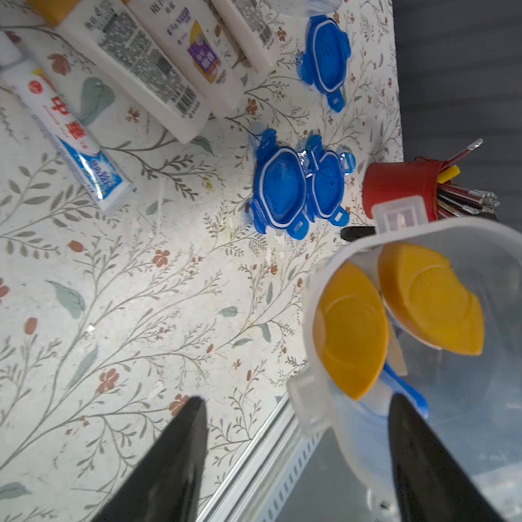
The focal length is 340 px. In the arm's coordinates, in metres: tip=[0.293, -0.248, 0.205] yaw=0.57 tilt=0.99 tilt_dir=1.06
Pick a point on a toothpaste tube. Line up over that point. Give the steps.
Toothpaste tube: pixel (23, 76)
Spot straight below the gripper: (47, 297)
Gap right in the image ≈ -0.013 m
Gap up in the image ≈ 0.115 m
Image right, in the arm's axes = (cos(yaw), sin(yaw)) = (cos(0.57), sin(0.57)) = (0.842, 0.540)
Image up, in the arm's axes = (-sin(yaw), cos(yaw)) = (-0.540, 0.842)
Move = gap right * image right + gap up * image up = -0.013 * (0.842, 0.540) + 0.115 * (-0.540, 0.842) = (-0.073, 0.090) m
New position = tip + move = (0.293, -0.248) + (-0.073, 0.090) = (0.220, -0.158) m
Length of the move = sqrt((-0.073)^2 + 0.090^2) = 0.116 m
Lined up already (within 0.02 m)? 0.116 >= 0.02, so no
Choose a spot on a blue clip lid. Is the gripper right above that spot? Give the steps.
Blue clip lid: pixel (325, 58)
Spot straight below the gripper: (47, 297)
Gap right in the image ≈ 0.305 m
Gap up in the image ≈ 0.219 m
Image right, in the arm's axes = (cos(yaw), sin(yaw)) = (cos(0.57), sin(0.57)) = (0.842, 0.540)
Image up, in the arm's axes = (-sin(yaw), cos(yaw)) = (-0.540, 0.842)
Move = gap right * image right + gap up * image up = 0.305 * (0.842, 0.540) + 0.219 * (-0.540, 0.842) = (0.139, 0.349) m
New position = tip + move = (0.293, -0.248) + (0.139, 0.349) = (0.432, 0.101) m
Length of the move = sqrt(0.139^2 + 0.349^2) = 0.376 m
Lined up (within 0.02 m)? 0.376 >= 0.02, so no
